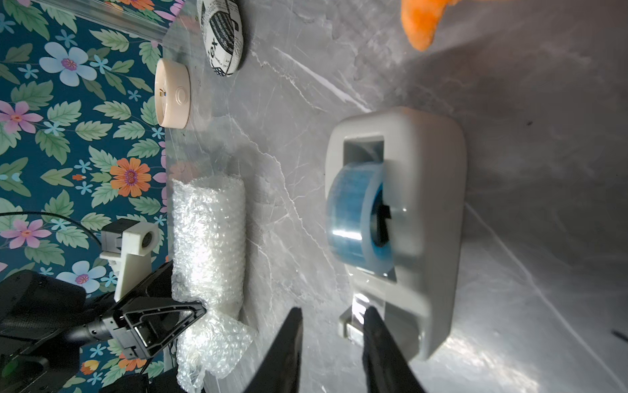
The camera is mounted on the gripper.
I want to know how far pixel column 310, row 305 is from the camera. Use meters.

Roughly 0.211m.

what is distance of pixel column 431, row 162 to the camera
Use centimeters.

Looks like 9.2cm.

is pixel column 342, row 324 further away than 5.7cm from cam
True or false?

true

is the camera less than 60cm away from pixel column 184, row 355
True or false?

true

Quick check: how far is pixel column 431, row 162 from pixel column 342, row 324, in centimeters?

Around 8.9cm, point to point.

